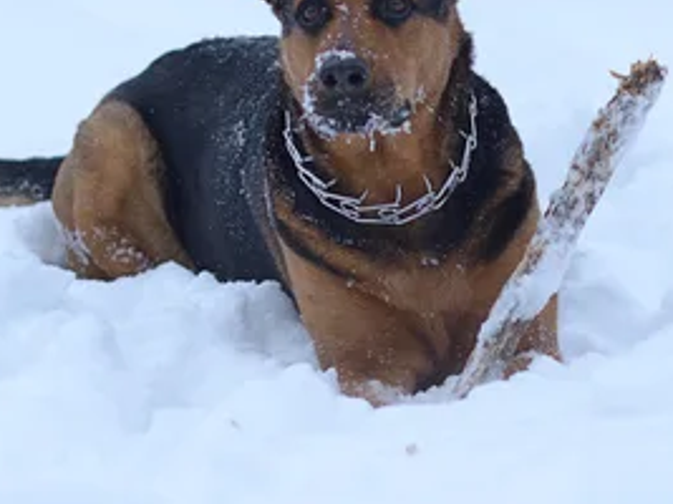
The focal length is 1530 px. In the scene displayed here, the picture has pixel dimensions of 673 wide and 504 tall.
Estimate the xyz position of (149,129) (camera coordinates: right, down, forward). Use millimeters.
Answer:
(-775, -508, 6345)

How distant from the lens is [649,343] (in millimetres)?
4266

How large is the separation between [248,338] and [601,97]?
2.48m

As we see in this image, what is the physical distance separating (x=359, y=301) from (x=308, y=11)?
3.16ft

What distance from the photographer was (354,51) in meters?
4.38

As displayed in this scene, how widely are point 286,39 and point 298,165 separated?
41 cm

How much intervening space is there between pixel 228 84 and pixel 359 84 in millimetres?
1764

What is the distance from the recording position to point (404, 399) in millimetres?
4759

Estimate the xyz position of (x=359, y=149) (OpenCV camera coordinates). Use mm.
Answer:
(71, -320, 4794)

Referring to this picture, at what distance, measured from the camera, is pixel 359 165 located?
4.85 m

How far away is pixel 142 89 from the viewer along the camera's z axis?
6422 millimetres

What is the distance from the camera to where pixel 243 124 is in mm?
5816

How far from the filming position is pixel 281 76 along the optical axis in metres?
5.17

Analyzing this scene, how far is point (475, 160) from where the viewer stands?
4.95 m

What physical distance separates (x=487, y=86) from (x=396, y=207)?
0.60 metres

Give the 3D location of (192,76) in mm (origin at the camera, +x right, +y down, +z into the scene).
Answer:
(-592, -721, 6273)

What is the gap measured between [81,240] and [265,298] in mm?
1087

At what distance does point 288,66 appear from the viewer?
16.0ft
